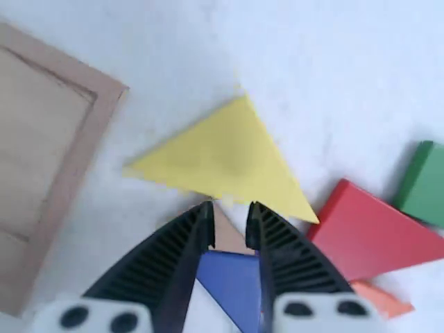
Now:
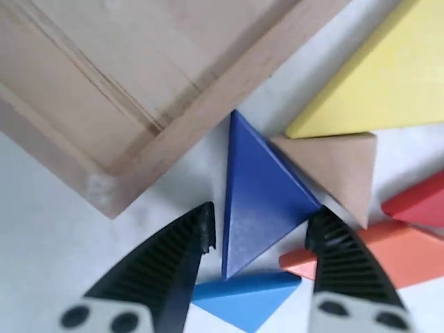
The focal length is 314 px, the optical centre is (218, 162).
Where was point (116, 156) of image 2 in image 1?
hidden
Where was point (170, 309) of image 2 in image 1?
on the gripper
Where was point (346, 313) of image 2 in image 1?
on the gripper
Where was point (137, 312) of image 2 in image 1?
on the gripper
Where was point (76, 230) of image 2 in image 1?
out of view
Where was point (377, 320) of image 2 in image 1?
on the gripper
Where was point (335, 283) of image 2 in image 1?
on the gripper
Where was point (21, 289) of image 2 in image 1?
out of view
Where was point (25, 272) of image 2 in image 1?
out of view
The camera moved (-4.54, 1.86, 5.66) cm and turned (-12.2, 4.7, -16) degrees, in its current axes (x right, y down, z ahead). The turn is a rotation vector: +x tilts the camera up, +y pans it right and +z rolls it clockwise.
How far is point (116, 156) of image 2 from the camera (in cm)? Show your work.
In image 1: hidden, so can't triangulate
Depth ≈ 11.8 cm
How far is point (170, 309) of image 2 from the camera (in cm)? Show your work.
In image 1: it moves with the camera, so can't triangulate
Depth ≈ 8.5 cm
